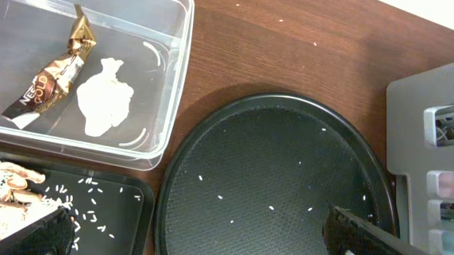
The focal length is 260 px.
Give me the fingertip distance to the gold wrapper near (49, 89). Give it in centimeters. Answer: ~27.2 centimeters
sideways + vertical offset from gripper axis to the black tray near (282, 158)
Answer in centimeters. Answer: 12.0 centimeters to the right; 13.2 centimeters down
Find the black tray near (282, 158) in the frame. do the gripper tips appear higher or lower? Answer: lower
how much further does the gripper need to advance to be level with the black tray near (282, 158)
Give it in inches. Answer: ~9.9 inches
